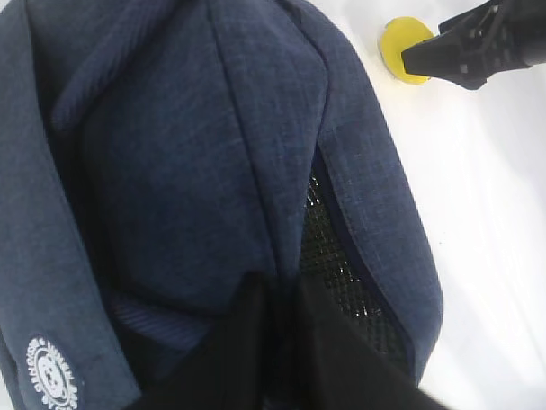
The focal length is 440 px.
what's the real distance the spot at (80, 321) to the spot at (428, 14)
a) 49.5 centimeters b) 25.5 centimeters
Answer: a) 49.5 centimeters
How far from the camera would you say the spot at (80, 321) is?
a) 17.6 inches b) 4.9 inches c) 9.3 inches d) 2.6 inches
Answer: b) 4.9 inches
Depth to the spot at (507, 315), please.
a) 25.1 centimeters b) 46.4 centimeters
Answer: b) 46.4 centimeters
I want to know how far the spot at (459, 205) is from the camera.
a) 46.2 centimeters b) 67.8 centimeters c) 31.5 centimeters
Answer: a) 46.2 centimeters
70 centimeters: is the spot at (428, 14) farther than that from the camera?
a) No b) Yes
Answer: a) No
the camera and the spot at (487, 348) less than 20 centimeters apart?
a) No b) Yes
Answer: a) No
